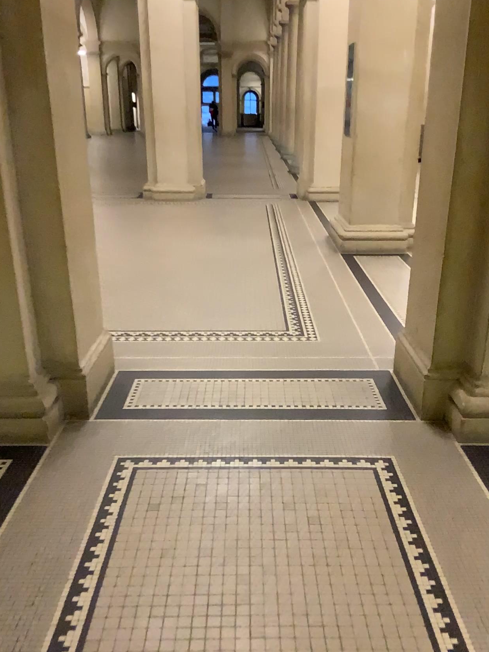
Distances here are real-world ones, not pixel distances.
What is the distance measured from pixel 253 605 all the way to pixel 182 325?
2.68 metres

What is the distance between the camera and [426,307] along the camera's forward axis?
3.02m

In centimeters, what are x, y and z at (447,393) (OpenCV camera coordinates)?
(99, 33, 303)

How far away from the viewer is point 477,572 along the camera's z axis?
6.81 feet

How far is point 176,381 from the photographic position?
354 centimetres

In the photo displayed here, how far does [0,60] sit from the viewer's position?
257 cm

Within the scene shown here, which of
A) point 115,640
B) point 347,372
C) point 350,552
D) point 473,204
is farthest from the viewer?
point 347,372

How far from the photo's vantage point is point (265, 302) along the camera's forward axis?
16.0 ft

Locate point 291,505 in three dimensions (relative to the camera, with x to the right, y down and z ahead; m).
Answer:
(0.18, 0.70, 2.44)

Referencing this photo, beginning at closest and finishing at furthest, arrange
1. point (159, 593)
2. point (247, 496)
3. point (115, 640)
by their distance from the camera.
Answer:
point (115, 640) → point (159, 593) → point (247, 496)

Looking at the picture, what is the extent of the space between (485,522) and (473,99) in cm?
175

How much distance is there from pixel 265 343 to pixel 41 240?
1.72m

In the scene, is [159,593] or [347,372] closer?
[159,593]

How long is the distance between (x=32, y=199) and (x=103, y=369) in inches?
44.9

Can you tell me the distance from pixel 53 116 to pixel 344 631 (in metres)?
2.36

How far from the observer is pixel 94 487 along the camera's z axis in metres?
2.54

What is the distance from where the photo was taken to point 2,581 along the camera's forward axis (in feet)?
6.72

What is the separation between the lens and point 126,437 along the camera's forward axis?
293 centimetres

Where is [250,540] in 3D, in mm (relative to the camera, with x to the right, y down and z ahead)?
(21, 774, 2239)

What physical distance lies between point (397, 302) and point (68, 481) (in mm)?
3079

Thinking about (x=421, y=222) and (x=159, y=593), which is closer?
(x=159, y=593)

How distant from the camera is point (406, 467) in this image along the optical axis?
2.69 meters

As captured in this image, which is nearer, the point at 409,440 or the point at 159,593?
the point at 159,593
